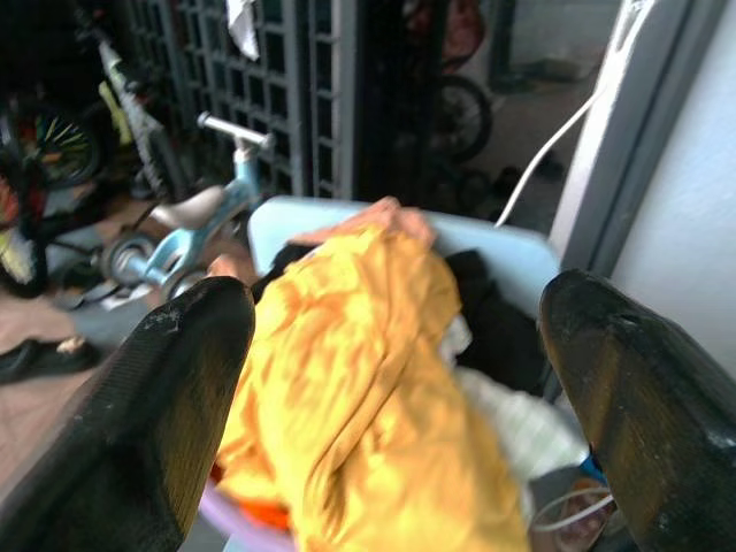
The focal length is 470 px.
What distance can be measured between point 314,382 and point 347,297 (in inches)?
3.48

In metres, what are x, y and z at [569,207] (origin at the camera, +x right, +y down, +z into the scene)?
(0.374, -0.122, 0.880)

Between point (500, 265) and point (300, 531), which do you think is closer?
point (300, 531)

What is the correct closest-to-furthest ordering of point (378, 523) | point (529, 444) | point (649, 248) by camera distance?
1. point (378, 523)
2. point (529, 444)
3. point (649, 248)

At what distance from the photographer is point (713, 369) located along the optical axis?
64mm

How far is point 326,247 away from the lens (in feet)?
1.545

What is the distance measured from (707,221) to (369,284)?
2.012 ft

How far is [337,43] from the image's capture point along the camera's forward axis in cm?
111.7

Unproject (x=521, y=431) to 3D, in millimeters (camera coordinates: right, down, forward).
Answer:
(114, 122, 355)

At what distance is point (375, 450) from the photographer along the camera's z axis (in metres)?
0.302

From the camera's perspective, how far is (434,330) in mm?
405

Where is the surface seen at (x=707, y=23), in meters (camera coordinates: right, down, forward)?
(0.438, -0.324, 0.610)

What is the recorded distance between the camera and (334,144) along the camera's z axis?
1271 mm

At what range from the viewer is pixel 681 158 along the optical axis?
0.715 metres

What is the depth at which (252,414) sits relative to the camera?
352 millimetres

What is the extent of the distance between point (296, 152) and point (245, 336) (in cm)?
131.5

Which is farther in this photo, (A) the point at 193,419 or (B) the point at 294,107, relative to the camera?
(B) the point at 294,107

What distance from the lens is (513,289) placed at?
539mm

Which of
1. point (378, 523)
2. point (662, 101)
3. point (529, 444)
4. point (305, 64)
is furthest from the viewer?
point (305, 64)

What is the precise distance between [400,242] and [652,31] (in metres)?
0.505

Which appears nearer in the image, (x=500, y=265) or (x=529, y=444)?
(x=529, y=444)

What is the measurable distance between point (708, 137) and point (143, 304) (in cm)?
138.3

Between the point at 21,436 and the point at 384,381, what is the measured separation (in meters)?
1.084
